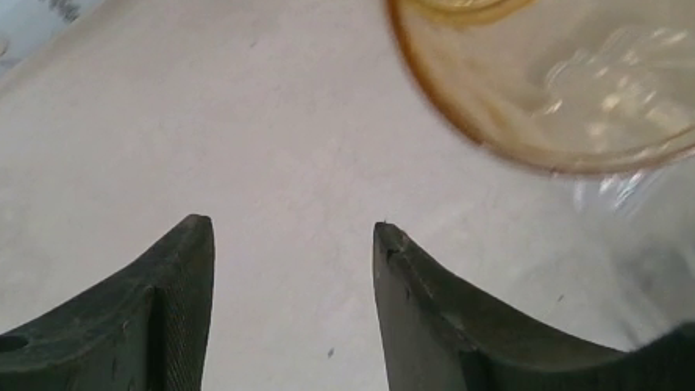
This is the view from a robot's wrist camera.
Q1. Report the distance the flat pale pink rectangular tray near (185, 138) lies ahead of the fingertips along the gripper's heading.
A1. Around 5.3 cm forward.

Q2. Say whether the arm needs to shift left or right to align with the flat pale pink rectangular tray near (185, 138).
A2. Left, judging by the image.

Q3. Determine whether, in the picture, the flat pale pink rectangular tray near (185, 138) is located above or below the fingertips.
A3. The flat pale pink rectangular tray near (185, 138) appears above the fingertips in the picture.

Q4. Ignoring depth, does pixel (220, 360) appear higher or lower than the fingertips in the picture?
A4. Pixel (220, 360) is lower in the picture.

